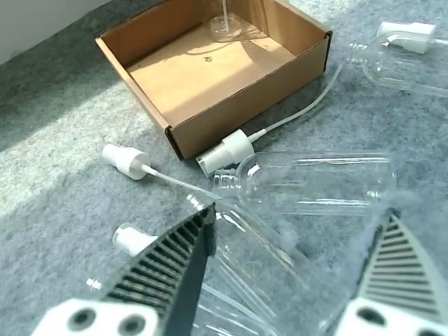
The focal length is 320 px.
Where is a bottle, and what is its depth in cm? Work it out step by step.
Position in the image: (281, 182)
Opposite edges: (213, 183), (395, 183)
Size in the image = 395 - 213 = 182 px
Actual size: about 12.8 cm
Depth = focal length * actual size / size in the image = 320 * 12.8 / 182 = 22.5 cm
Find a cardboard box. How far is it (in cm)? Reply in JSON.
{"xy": [199, 87], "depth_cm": 30.0}
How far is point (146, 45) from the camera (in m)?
0.33
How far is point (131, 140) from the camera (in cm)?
28.1
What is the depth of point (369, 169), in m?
0.23
